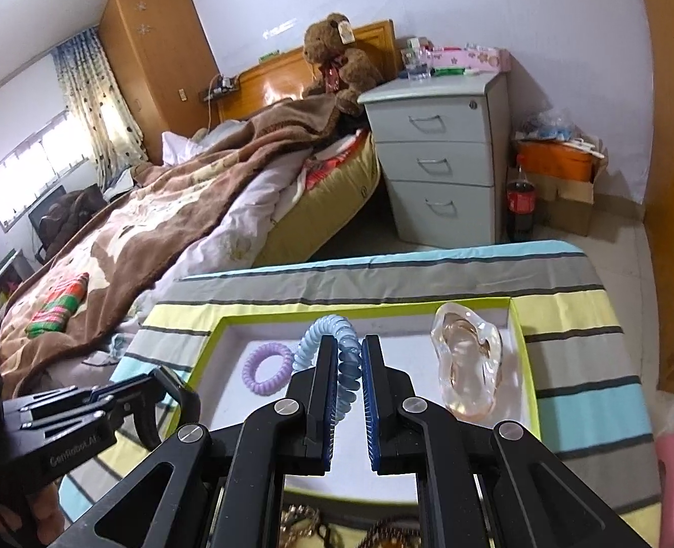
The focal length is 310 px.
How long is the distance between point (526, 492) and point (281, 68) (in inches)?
73.01

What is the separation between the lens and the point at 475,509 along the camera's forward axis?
0.129ft

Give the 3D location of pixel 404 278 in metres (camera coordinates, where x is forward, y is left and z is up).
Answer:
(0.320, -0.070, -0.004)

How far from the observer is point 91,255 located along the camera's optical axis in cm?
90.3

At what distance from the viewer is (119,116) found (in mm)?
1901

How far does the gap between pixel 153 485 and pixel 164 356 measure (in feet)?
1.134

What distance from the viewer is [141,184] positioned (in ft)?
5.454

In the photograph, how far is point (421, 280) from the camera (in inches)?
12.19

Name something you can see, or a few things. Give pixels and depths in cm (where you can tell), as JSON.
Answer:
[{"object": "purple curly hair tie", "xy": [268, 368]}, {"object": "teddy bear", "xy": [339, 59], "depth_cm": 96.2}, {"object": "blue curly hair tie", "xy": [349, 357]}, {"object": "gray drawer chest", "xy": [440, 166], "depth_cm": 87.6}, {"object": "cola bottle", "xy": [521, 206], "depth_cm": 87.2}, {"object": "orange box", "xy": [558, 161], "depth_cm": 79.9}]

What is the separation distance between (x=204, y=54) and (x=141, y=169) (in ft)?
3.290

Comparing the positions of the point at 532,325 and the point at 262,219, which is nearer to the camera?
the point at 532,325

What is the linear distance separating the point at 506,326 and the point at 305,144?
86.2 centimetres

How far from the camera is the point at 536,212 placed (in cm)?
94.3

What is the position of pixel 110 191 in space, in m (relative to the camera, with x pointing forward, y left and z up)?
(1.985, 1.858, 0.658)

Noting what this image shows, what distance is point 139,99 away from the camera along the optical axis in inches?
68.07

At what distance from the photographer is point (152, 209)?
1066 mm

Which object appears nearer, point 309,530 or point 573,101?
point 309,530

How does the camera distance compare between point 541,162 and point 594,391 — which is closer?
point 594,391
